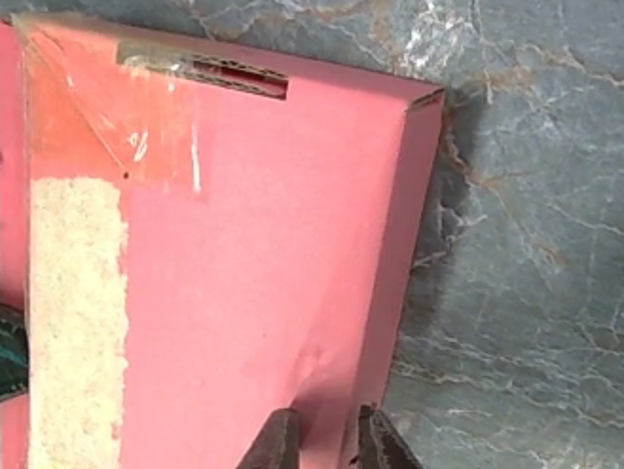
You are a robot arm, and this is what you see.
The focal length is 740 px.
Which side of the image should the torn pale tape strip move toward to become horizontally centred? right
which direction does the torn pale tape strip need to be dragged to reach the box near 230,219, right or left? right
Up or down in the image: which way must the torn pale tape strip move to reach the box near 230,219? up
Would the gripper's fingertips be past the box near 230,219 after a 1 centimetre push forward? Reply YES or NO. NO
